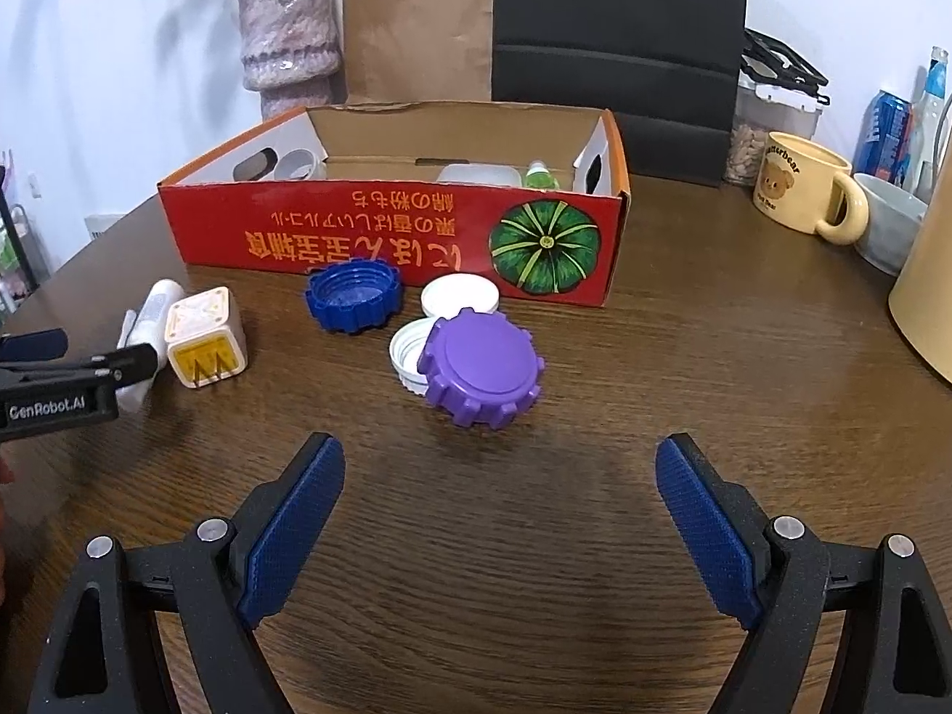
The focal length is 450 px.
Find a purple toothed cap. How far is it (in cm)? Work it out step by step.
Location: (481, 365)
Edges: (430, 334), (531, 405)
Span in the image = sqrt((531 - 430)^2 + (405 - 334)^2) = 123 px
Physical span ≈ 5.1 cm
Distance from the camera = focal length * physical span / span in the image = 450 * 5.1 / 123 = 18.7 cm
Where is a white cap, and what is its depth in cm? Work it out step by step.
Location: (453, 293)
Edges: (421, 300), (497, 289)
Span in the image = sqrt((497 - 421)^2 + (300 - 289)^2) = 77 px
Physical span ≈ 4.1 cm
Distance from the camera = focal length * physical span / span in the image = 450 * 4.1 / 77 = 24.0 cm
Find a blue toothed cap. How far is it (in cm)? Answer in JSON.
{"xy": [340, 303], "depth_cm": 23.7}
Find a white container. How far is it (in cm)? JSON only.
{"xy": [202, 333], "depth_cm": 18.1}
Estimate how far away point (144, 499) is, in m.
0.137
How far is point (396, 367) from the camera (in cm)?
19.5
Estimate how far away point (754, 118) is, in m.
0.382
